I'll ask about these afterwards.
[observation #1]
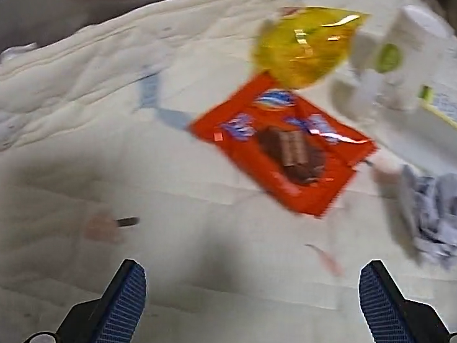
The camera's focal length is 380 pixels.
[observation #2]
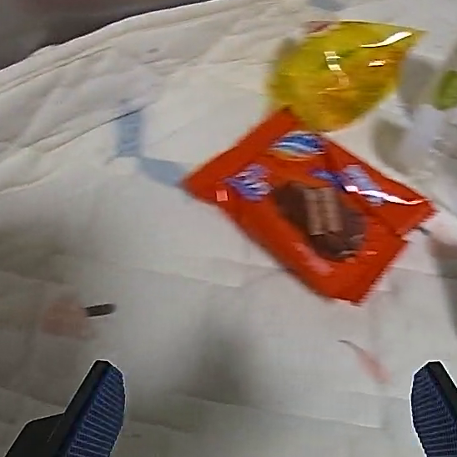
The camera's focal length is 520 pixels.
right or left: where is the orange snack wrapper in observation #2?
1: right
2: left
1: right
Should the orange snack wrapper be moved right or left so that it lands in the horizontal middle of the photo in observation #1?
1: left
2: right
1: left
